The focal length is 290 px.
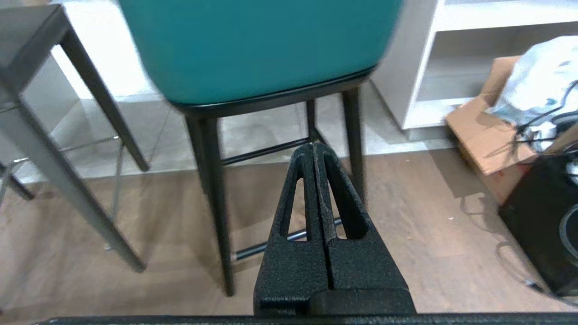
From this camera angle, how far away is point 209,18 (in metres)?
0.308

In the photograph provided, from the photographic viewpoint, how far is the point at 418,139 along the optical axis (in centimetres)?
114.8

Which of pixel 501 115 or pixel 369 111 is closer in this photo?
pixel 501 115

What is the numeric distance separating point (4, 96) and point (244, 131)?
2.728ft

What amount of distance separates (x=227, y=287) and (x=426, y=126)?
852 mm

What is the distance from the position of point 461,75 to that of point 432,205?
70.0 centimetres

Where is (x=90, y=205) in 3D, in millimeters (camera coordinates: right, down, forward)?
(-421, 86, 603)

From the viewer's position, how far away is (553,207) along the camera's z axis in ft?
2.268

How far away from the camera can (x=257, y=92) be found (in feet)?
1.288

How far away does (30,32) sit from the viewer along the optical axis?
554 millimetres

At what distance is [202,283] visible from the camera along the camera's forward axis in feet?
2.508

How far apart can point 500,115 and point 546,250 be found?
39.3 centimetres

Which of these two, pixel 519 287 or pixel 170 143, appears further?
pixel 170 143

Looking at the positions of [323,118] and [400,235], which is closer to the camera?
[400,235]

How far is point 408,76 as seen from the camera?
96.1 cm

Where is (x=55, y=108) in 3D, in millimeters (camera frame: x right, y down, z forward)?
(-1079, -257, 1311)

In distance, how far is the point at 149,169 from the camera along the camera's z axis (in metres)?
1.080

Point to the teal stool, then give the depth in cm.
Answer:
(258,45), 34.2 cm
